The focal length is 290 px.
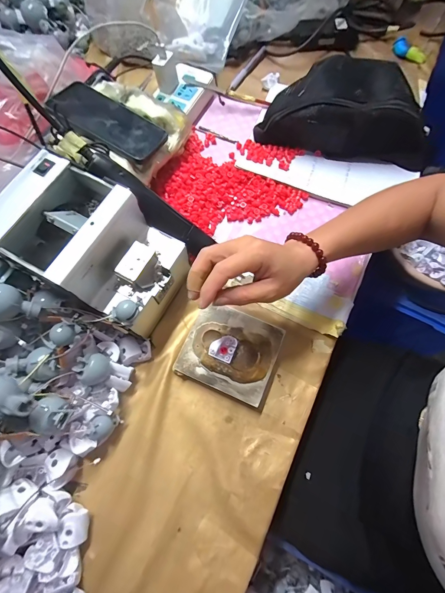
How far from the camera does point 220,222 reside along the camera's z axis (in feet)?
1.544

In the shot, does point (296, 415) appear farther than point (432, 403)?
Yes

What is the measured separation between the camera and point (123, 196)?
310 mm

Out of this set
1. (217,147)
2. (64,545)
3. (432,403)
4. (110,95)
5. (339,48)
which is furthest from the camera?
(339,48)

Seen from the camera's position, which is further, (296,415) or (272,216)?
(272,216)

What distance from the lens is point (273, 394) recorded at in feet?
1.247

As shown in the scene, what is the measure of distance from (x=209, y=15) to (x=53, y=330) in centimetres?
73.4

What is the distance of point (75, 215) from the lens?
34.0 centimetres

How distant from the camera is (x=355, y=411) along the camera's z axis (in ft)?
1.751

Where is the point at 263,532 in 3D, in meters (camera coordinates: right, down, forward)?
(0.048, 0.272, 0.334)

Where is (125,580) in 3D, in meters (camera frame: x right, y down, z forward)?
(-0.106, 0.312, 0.318)

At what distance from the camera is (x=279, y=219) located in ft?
1.543

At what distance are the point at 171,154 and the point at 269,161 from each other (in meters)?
0.168

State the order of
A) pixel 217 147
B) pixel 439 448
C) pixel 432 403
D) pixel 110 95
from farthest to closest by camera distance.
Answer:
pixel 217 147
pixel 110 95
pixel 432 403
pixel 439 448

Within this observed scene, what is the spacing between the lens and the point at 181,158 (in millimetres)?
503

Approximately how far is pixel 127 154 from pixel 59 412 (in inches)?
13.60

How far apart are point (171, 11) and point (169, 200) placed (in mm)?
461

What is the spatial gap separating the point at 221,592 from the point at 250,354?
0.841 feet

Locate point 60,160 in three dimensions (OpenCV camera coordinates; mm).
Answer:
(-182, -153, 324)

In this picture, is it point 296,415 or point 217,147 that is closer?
point 296,415

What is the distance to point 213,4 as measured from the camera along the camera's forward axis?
2.040 feet

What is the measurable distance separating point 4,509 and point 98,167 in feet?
1.227

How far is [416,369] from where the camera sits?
1.688 feet
